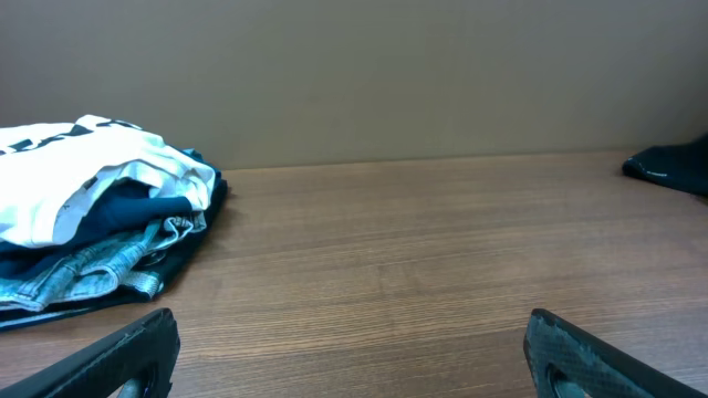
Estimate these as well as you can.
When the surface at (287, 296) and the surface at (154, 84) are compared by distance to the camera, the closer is the surface at (287, 296).
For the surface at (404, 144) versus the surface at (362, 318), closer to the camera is the surface at (362, 318).
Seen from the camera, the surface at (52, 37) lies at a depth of 0.477 m.
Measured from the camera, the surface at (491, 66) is 0.585 m away.
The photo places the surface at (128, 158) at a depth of 0.358 m.
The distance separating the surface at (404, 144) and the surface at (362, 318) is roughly 0.380 m.
